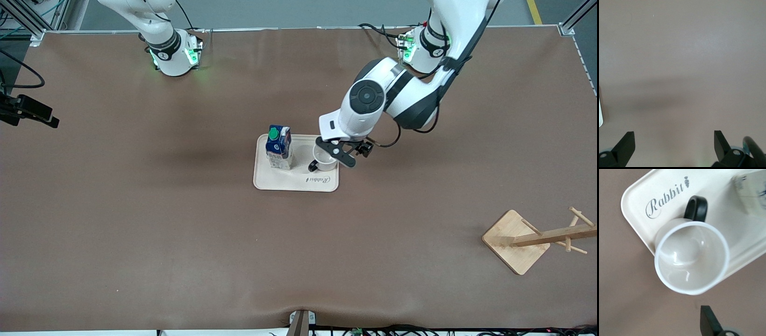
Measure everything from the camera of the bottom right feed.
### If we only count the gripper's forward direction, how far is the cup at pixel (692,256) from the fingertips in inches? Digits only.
6.2

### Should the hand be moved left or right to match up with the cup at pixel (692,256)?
right

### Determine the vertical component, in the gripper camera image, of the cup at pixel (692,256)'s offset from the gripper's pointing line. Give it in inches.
1.3 up

